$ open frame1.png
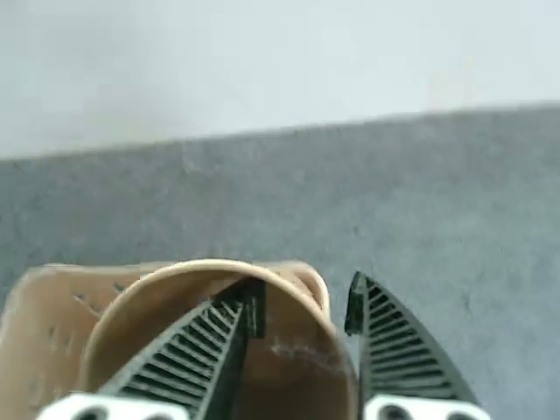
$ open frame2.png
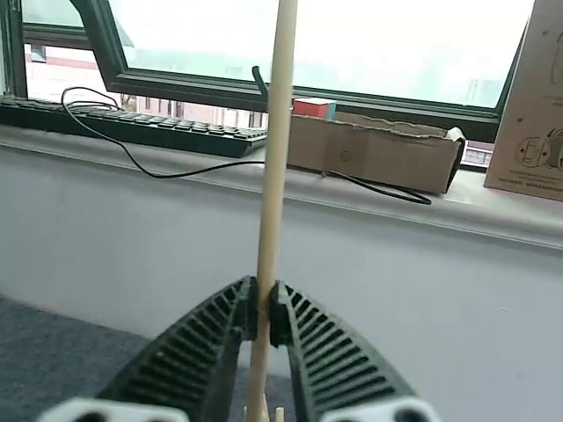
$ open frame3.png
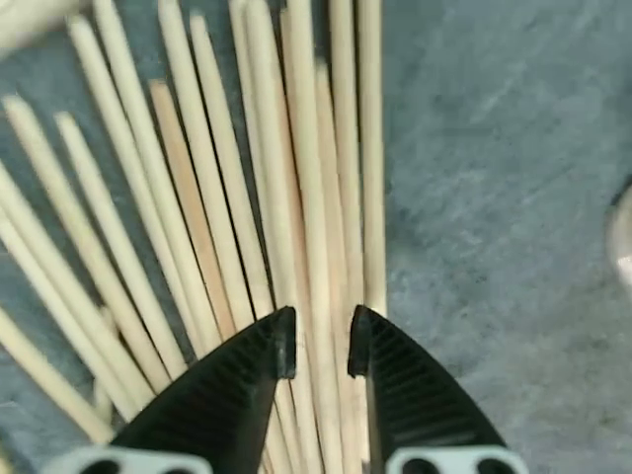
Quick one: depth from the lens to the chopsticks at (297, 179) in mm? 130 mm
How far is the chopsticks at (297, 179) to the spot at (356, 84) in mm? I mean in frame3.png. 31 mm
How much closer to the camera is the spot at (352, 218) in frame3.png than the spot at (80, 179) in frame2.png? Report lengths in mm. 395 mm
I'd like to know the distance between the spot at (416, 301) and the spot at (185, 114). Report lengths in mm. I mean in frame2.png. 661 mm
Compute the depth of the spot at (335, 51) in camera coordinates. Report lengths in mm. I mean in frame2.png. 746 mm
